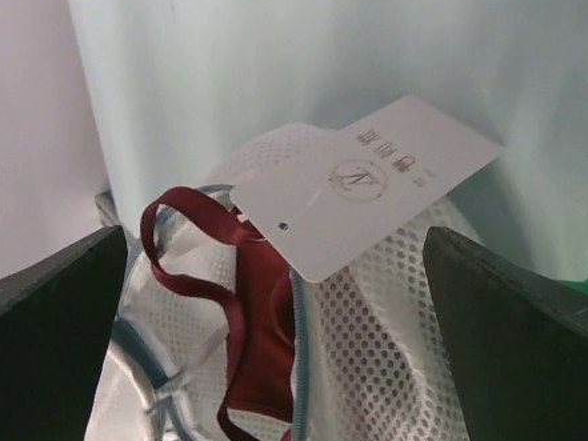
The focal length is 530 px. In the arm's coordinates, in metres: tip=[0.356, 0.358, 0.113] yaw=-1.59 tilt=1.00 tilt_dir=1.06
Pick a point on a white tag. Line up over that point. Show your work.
White tag: at (328, 203)
Going straight down, the gripper lands at: (406, 171)
Gap right in the picture ≈ -0.007 m
Gap up in the picture ≈ -0.005 m
Picture right, in the arm's axes = (cos(yaw), sin(yaw)) = (cos(-1.59), sin(-1.59)) = (-0.019, -1.000)
Picture up, in the arm's axes = (-sin(yaw), cos(yaw)) = (1.000, -0.019)
Move = gap right * picture right + gap up * picture up = -0.007 * (-0.019, -1.000) + (-0.005) * (1.000, -0.019) = (-0.005, 0.007) m
Goal = tip + move = (0.356, 0.358) + (-0.005, 0.007) = (0.351, 0.365) m
Length of the move = sqrt((-0.005)^2 + 0.007^2) = 0.009 m
Already lined up (within 0.02 m)? 0.009 < 0.02, so yes
